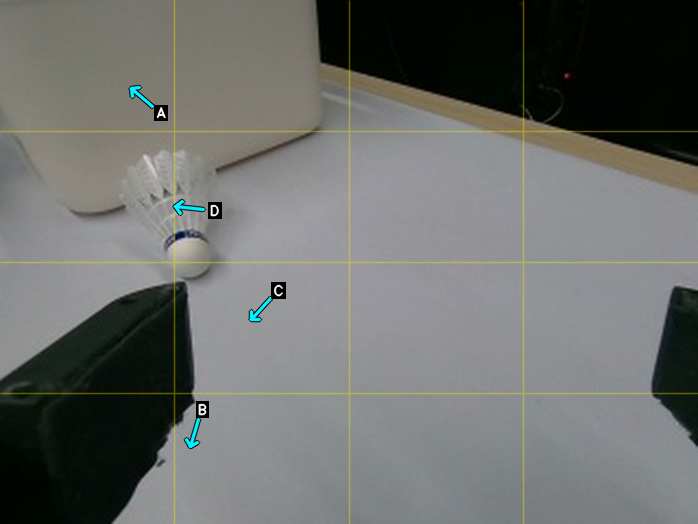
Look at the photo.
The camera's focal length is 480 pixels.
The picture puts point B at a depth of 8.4 inches.
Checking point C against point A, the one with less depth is point C.
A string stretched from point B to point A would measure 9.7 inches.
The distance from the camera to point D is 12.1 inches.
